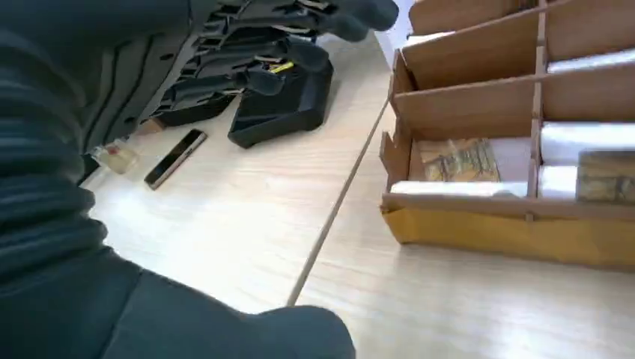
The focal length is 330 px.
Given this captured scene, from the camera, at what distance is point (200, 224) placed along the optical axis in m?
0.482

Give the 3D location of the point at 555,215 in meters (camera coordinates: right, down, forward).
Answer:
(0.135, 0.019, 0.182)

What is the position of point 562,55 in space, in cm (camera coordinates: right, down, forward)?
(17.2, -8.8, 22.4)

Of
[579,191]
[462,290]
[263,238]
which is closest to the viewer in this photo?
[579,191]

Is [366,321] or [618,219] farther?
[366,321]

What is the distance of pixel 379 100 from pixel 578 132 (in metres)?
0.301

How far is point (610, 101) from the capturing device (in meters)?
0.193

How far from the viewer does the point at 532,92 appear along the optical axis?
20.7cm

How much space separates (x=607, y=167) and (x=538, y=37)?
10.6 cm

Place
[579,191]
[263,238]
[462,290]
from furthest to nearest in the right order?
[263,238]
[462,290]
[579,191]

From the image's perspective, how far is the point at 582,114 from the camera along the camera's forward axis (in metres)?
0.204

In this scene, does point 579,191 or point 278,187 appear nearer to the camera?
point 579,191

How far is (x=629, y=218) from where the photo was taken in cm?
16.3

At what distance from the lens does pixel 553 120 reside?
0.215m

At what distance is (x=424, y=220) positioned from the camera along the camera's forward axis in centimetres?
24.1

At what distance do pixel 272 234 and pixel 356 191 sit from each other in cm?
10.9

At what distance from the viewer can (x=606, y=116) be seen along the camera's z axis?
0.656 ft

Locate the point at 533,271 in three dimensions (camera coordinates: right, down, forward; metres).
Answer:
(0.147, 0.060, 0.218)

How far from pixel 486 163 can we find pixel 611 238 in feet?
0.288

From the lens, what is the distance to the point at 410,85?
284mm

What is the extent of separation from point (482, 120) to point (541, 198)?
0.080 metres

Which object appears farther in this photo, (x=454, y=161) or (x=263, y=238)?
(x=263, y=238)

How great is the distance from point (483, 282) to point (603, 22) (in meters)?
0.184
